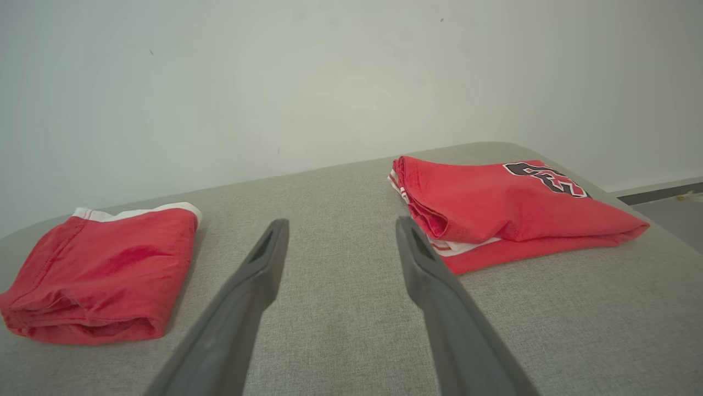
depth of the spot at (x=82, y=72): 51.3cm
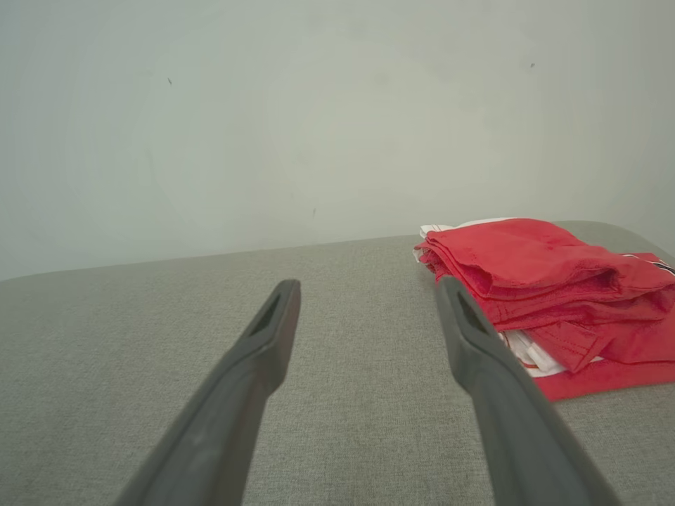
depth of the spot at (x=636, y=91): 49.4cm
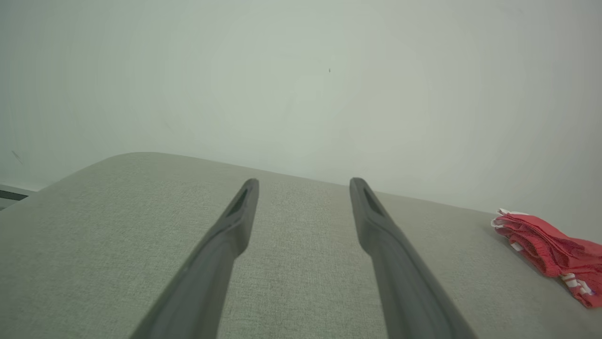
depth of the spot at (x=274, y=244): 28.9cm
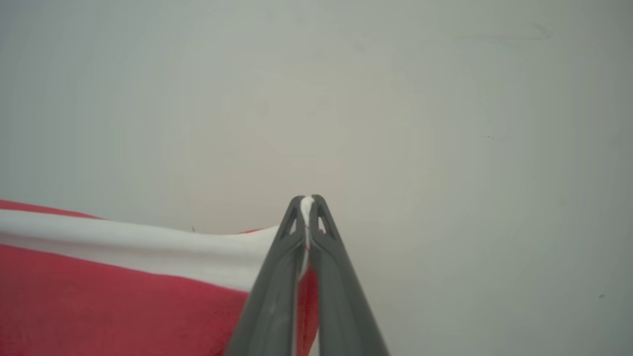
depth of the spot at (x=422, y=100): 31.0cm
